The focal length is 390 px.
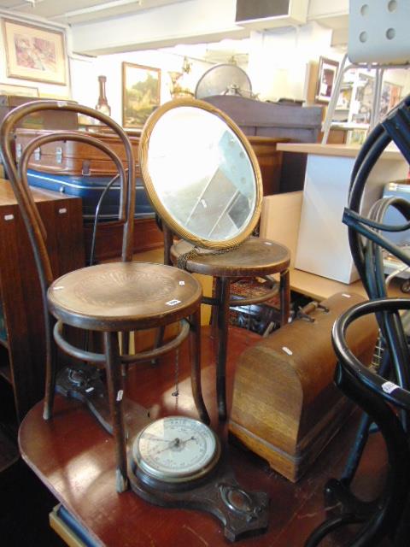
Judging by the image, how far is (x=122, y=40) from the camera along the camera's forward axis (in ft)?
20.1

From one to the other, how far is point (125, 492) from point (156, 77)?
8383mm

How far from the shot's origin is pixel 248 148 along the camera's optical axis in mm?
1588

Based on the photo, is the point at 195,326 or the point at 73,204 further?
the point at 73,204

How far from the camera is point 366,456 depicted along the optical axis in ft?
4.18

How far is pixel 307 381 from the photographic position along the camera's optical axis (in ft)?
3.35

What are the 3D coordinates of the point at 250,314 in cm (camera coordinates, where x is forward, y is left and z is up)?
(205, -24, -21)

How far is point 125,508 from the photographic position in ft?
3.40

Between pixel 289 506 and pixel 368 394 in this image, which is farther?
pixel 289 506

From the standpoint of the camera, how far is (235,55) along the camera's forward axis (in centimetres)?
861

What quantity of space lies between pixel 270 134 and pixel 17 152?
1756 millimetres

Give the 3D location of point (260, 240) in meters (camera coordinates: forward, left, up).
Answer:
(1.55, -0.22, 0.13)

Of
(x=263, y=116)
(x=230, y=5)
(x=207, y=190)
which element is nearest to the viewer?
(x=207, y=190)

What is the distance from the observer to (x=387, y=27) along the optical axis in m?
1.71

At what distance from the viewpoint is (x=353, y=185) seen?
0.84 metres

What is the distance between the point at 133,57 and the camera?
7.72 metres

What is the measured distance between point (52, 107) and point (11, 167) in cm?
25

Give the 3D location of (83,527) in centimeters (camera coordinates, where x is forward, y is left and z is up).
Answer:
(104, 32, -68)

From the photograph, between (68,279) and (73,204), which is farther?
(73,204)

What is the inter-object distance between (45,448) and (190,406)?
1.67ft

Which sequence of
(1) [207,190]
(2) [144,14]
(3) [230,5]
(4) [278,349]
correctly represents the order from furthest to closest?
(2) [144,14] → (3) [230,5] → (1) [207,190] → (4) [278,349]

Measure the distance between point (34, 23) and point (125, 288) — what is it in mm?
7084

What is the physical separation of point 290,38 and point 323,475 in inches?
178
